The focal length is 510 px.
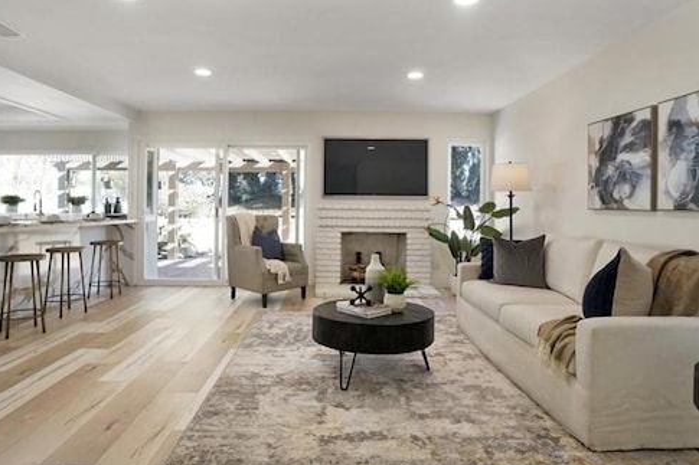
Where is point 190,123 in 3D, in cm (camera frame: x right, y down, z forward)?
(-221, -152, 710)

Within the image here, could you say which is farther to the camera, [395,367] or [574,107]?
[574,107]

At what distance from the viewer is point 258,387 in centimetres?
312

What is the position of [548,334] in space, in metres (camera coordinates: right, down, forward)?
(1.08, 0.56, 2.74)

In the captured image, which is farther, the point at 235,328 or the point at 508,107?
the point at 508,107

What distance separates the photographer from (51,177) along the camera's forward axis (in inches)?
316

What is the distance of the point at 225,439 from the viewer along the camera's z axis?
241 cm

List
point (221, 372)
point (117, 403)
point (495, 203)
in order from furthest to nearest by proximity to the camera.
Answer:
point (495, 203)
point (221, 372)
point (117, 403)

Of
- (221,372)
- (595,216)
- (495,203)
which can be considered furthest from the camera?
(495,203)

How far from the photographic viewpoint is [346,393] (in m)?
3.05

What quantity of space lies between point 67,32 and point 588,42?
403 centimetres

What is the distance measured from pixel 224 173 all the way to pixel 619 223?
5.07 m

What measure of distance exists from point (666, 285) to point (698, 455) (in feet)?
2.72

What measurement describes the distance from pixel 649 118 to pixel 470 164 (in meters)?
3.71

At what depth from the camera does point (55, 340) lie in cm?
420

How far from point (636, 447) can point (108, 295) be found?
591 cm

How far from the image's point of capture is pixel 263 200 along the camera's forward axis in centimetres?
721

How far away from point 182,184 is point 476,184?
166 inches

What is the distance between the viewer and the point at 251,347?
13.1 feet

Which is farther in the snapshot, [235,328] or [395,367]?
[235,328]

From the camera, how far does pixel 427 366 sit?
3482 mm

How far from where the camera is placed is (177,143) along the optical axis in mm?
7125

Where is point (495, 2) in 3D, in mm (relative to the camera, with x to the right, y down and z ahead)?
(925, -1465, 3224)
